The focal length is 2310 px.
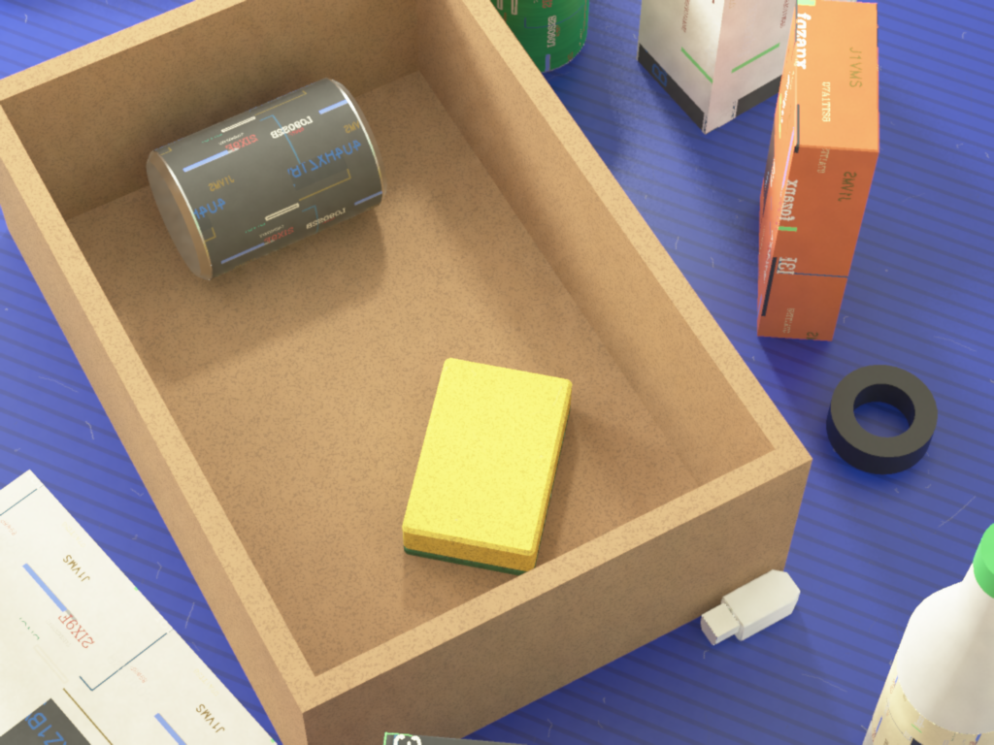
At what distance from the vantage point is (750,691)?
1.129 meters

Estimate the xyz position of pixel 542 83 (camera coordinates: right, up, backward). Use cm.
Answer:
(2.3, 14.6, -116.8)

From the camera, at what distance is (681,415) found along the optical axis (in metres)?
1.160

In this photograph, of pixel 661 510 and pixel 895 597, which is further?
pixel 895 597

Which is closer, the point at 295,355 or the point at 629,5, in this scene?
the point at 295,355

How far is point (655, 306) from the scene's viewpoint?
112.6cm

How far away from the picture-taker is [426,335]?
4.031ft

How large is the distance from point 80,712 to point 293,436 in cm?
18.0

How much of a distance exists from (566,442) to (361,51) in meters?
0.255

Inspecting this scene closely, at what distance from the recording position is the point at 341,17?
49.06 inches

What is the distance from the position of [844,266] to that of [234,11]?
340mm

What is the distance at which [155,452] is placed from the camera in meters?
1.077

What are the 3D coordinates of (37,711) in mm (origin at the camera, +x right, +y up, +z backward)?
(-222, -164, -1120)

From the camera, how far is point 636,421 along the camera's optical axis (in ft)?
3.945

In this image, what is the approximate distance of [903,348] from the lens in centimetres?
123.0

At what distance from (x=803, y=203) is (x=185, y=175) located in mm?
316

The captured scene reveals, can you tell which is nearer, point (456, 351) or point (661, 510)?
point (661, 510)
